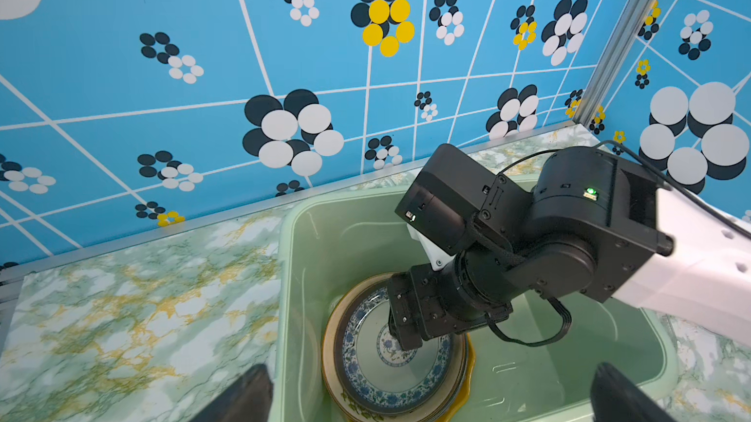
### Which side would I find the green plastic bin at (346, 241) on relative to my fingers, left or right?
left

### Relative to the gripper, how far over to the left or right is the round blue-and-white patterned plate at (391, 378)?
left by 4.1 centimetres

### The round blue-and-white patterned plate: still ahead of the fingertips after they advance 10 centimetres in the direction they face? (Y/N)
Y

### In this picture, how far from the camera is the green plastic bin?
41.6 centimetres

